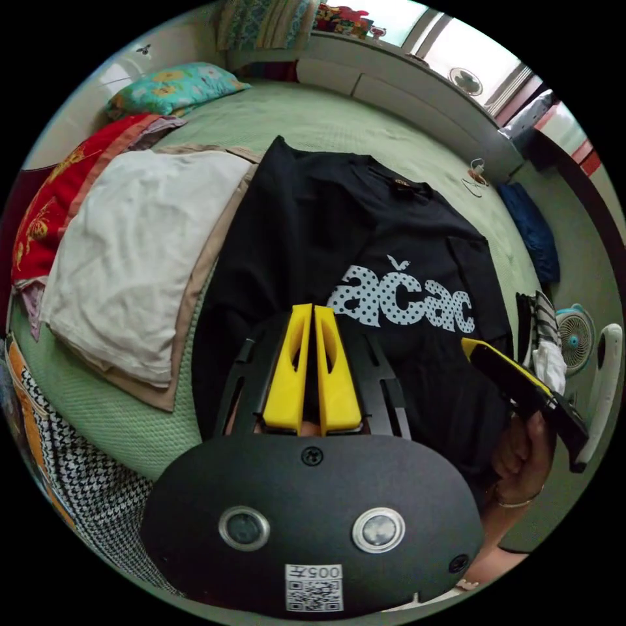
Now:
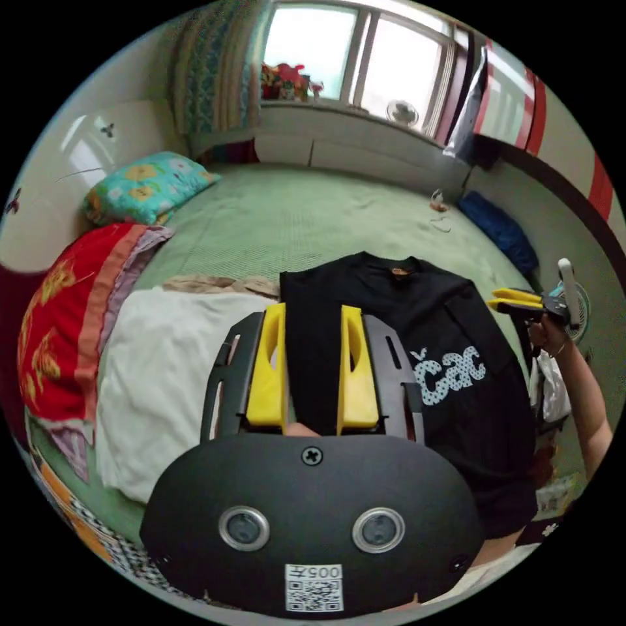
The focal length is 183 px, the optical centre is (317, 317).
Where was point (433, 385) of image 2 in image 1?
[405, 304]
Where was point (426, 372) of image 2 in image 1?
[401, 284]
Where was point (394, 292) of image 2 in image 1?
[391, 199]
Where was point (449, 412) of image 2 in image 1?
[416, 345]
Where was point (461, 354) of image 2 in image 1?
[450, 292]
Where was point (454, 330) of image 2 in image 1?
[449, 265]
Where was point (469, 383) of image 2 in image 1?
[451, 328]
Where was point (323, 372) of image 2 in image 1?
[269, 230]
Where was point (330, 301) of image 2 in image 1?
[310, 177]
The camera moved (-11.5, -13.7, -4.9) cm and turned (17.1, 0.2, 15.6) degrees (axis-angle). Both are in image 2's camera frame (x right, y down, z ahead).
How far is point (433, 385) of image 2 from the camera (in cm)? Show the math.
In image 1: (405, 304)
Lens distortion: too large to triangulate
Depth: about 37.0 cm
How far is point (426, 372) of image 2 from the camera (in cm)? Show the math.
In image 1: (401, 284)
Lens distortion: too large to triangulate
Depth: about 38.7 cm
